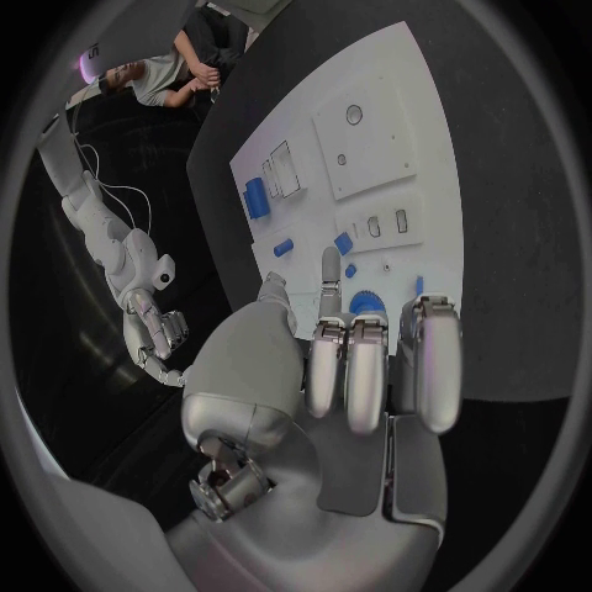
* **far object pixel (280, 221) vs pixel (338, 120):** pixel (280, 221)
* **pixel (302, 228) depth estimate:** 0.27 m
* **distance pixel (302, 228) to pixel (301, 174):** 0.07 m
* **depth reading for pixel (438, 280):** 0.18 m
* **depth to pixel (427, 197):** 0.15 m
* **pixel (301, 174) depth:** 0.23 m
